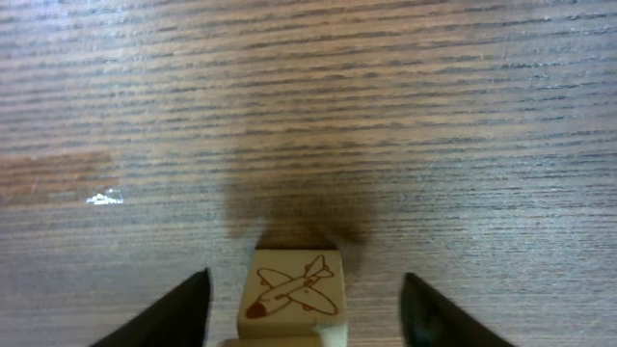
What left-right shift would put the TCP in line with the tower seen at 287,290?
0.2 inches to the left
